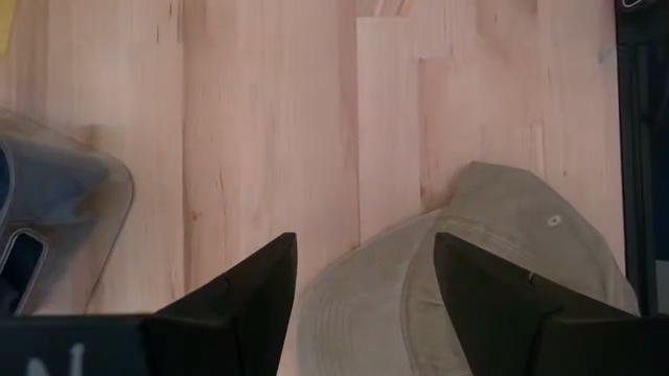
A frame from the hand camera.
The beige hat, left of the hand or right of it?
right
The distance from the gripper fingertips to the curved brim at <351, 309> is what (metres)? Leave out the unit.
0.138
what depth is the beige hat at
Measure in metres. Leave out the unit.
0.220
